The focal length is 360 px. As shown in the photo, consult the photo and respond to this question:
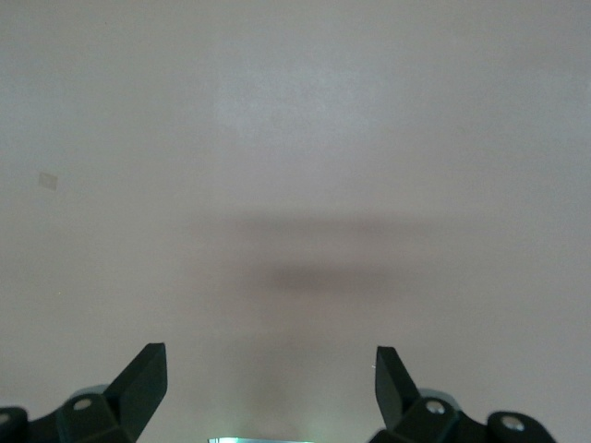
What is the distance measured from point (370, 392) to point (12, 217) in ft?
2.231

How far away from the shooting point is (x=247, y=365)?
62.5 cm

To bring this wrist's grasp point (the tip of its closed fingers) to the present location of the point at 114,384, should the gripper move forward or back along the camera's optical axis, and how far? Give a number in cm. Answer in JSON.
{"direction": "back", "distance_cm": 4.6}

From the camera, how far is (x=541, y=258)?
564 mm

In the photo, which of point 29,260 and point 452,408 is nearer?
point 452,408

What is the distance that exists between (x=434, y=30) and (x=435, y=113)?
0.114 meters

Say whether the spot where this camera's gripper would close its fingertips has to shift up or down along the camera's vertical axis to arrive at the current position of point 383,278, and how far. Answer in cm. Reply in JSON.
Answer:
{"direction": "down", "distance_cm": 3.1}

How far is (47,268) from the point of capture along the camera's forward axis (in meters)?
0.606

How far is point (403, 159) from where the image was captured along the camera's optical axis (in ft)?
1.786

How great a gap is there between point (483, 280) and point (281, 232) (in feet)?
1.104

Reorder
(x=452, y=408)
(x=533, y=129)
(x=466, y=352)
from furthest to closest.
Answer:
(x=466, y=352) → (x=533, y=129) → (x=452, y=408)

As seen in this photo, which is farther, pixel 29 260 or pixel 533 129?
pixel 29 260

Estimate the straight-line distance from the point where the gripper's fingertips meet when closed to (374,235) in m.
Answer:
0.429

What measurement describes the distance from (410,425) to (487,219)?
53.2 centimetres

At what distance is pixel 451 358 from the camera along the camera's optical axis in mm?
606

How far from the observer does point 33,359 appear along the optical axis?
2.109 ft

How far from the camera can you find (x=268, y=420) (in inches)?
25.46

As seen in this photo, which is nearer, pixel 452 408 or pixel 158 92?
pixel 452 408

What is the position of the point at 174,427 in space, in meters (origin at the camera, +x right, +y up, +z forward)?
(-0.229, -0.382, 0.659)

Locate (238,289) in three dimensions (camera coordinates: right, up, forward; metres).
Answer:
(-0.099, -0.111, 0.598)

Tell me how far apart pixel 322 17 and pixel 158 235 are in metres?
0.420

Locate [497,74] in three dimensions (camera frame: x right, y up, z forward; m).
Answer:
(0.289, 0.216, 0.514)

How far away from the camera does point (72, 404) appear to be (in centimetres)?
11.0

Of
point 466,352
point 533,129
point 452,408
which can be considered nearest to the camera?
point 452,408

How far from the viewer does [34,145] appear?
566 millimetres

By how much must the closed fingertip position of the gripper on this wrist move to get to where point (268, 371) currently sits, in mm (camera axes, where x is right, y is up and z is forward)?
(-41, -202, 462)

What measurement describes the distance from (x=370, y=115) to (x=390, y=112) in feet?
0.095
